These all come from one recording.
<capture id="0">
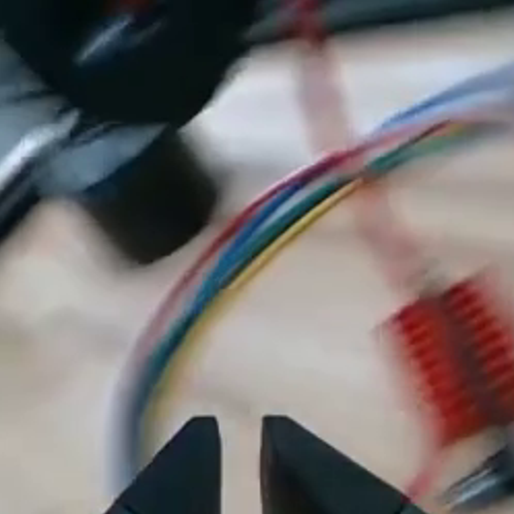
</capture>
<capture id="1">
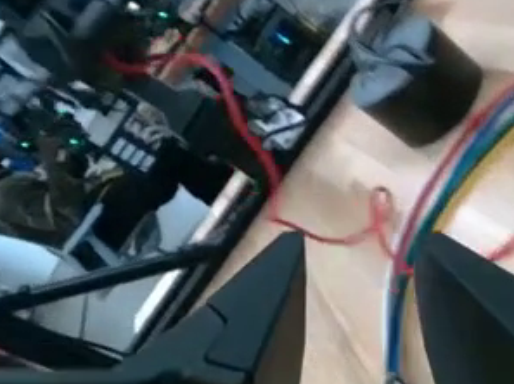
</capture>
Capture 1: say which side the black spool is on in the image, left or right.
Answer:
right
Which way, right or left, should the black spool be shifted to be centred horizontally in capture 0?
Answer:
right
